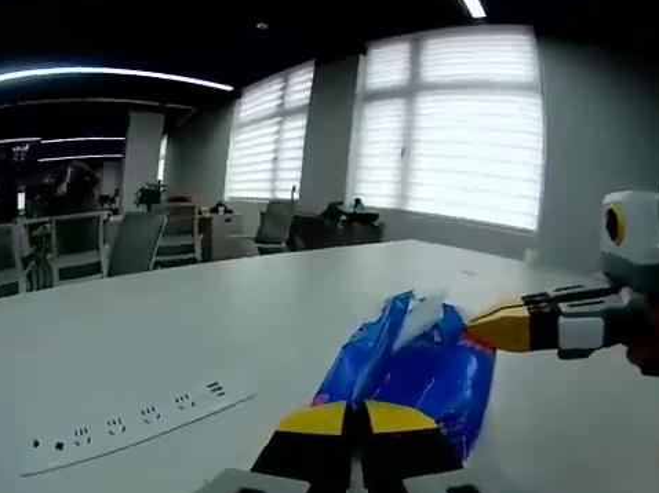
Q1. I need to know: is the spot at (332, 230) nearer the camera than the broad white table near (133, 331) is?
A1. No.

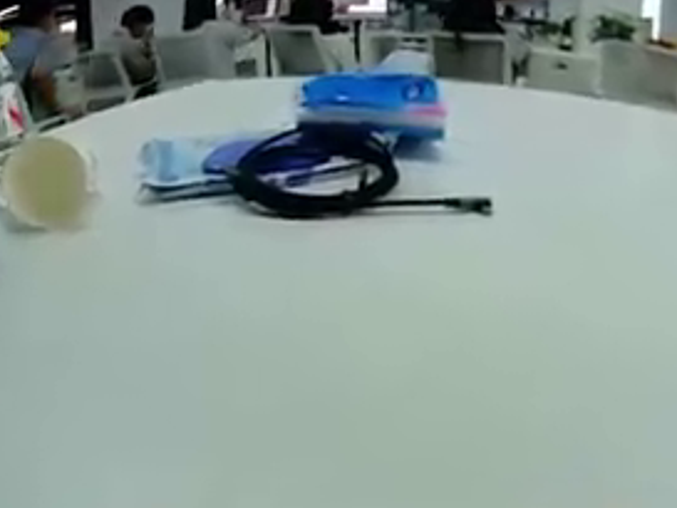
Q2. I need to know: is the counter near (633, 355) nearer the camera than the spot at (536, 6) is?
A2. Yes.

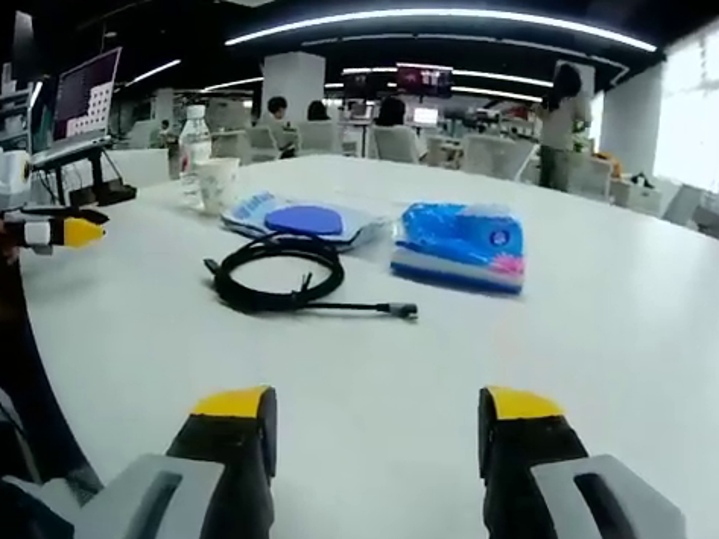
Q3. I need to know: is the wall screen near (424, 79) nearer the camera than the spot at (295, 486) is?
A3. No.

